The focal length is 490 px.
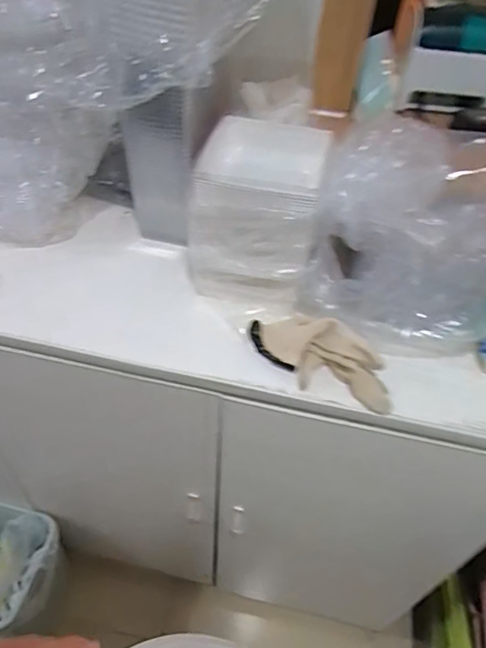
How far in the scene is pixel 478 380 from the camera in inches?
22.21

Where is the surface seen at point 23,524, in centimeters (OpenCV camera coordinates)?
(-45.4, 41.6, 99.1)

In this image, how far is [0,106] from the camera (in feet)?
1.883

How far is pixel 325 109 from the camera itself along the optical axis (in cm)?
70.4

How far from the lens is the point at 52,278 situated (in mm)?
659

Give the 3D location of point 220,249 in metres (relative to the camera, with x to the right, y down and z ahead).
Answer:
(-0.025, -0.084, 0.548)

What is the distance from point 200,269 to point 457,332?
0.295 meters

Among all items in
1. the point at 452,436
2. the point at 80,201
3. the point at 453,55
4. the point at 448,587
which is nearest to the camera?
the point at 452,436

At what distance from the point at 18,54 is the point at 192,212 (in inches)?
11.05

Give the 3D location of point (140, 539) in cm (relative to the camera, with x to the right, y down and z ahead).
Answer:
(-23.2, 48.7, 108.6)

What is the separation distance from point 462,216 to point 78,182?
1.498 ft

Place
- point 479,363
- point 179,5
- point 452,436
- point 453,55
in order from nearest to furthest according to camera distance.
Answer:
point 179,5
point 452,436
point 479,363
point 453,55

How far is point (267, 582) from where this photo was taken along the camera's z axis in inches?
43.58

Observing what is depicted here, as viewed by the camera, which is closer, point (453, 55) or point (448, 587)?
point (453, 55)

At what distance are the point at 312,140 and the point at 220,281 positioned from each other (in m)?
0.201

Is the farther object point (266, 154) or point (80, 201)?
point (80, 201)

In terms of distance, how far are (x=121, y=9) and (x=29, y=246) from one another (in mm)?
329

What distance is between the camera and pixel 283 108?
0.633 meters

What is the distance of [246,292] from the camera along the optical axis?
0.597 meters

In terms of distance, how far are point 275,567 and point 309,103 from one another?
0.939m

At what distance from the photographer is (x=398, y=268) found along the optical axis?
47.6 cm

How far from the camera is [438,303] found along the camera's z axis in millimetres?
514

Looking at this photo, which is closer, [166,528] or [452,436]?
[452,436]
